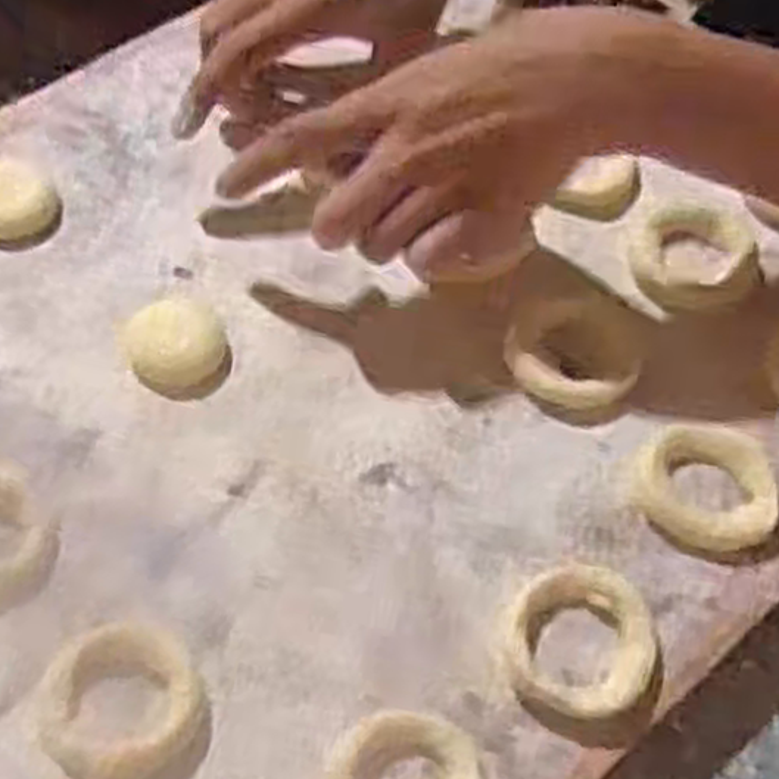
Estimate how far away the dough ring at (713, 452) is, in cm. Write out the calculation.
Endpoints: (627, 494), (778, 494)
Actual size ≈ 6.5 cm
Size in the image = 778 - 627 = 151 px
Focal length ≈ 1150 px
Depth = focal length × actual size / size in the image = 1150 × 6.5 / 151 = 49.5 cm
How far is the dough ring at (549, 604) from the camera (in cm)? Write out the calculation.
Endpoints: (580, 563), (580, 726)
Actual size ≈ 6.4 cm
Size in the image = 726 - 563 = 163 px
Depth = focal length × actual size / size in the image = 1150 × 6.4 / 163 = 45.2 cm
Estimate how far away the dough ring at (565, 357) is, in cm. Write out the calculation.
Endpoints: (503, 357), (643, 357)
Actual size ≈ 6.3 cm
Size in the image = 643 - 503 = 140 px
Depth = focal length × actual size / size in the image = 1150 × 6.3 / 140 = 51.8 cm
